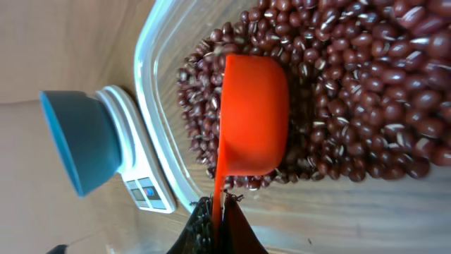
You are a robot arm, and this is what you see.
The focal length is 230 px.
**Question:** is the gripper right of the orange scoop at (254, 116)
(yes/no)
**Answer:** No.

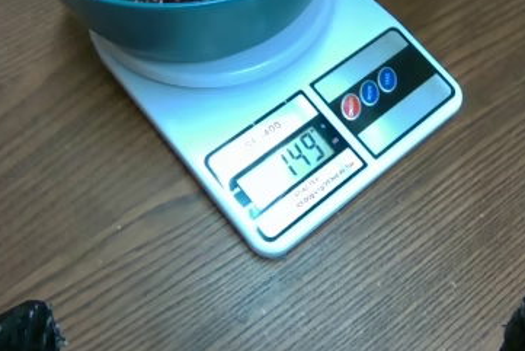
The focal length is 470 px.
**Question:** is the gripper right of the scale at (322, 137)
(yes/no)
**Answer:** No.

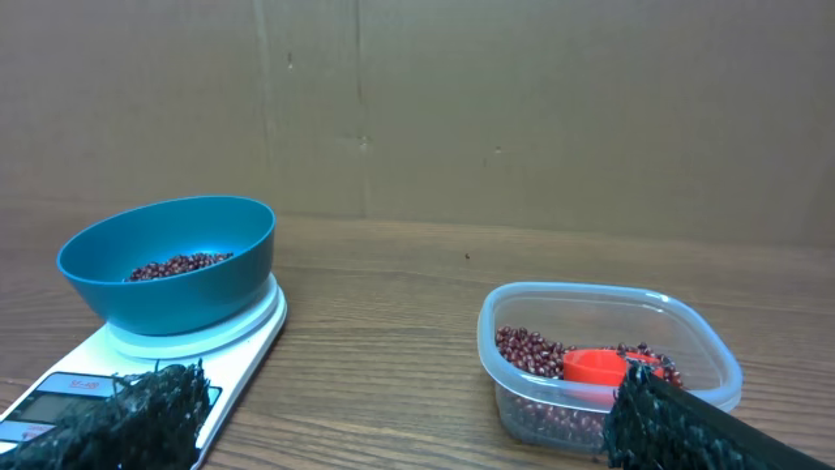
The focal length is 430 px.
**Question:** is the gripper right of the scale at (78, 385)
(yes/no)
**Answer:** Yes.

